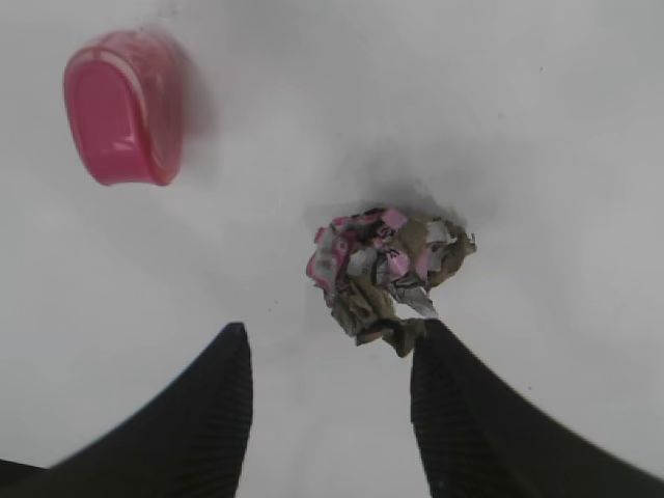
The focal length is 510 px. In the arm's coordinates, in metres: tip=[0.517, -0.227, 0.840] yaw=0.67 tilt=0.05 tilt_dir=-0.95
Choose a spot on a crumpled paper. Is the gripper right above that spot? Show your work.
Crumpled paper: at (386, 271)
Spot straight below the gripper: (327, 268)
Offset right in the picture ≈ 0.018 m
Offset up in the picture ≈ -0.006 m
Picture right, in the arm's axes = (cos(yaw), sin(yaw)) = (cos(0.67), sin(0.67)) = (0.784, 0.621)
Picture up, in the arm's axes = (-sin(yaw), cos(yaw)) = (-0.621, 0.784)
Move = offset right · picture right + offset up · picture up = 0.018 · (0.784, 0.621) + (-0.006) · (-0.621, 0.784) = (0.018, 0.006) m
Target = tip + move = (0.517, -0.227) + (0.018, 0.006) = (0.535, -0.221) m
Length of the move = √(0.018² + 0.006²) = 0.019 m
Lined up (within 0.02 m)? 0.019 < 0.02, so yes
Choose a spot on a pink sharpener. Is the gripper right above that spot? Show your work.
Pink sharpener: at (127, 107)
Spot straight below the gripper: (327, 268)
Offset right in the picture ≈ -0.048 m
Offset up in the picture ≈ 0.048 m
Picture right, in the arm's axes = (cos(yaw), sin(yaw)) = (cos(0.67), sin(0.67)) = (0.784, 0.621)
Picture up, in the arm's axes = (-sin(yaw), cos(yaw)) = (-0.621, 0.784)
Move = offset right · picture right + offset up · picture up = -0.048 · (0.784, 0.621) + 0.048 · (-0.621, 0.784) = (-0.067, 0.008) m
Target = tip + move = (0.517, -0.227) + (-0.067, 0.008) = (0.450, -0.219) m
Length of the move = √((-0.067)² + 0.008²) = 0.067 m
Lined up (within 0.02 m)? 0.067 ≥ 0.02, so no
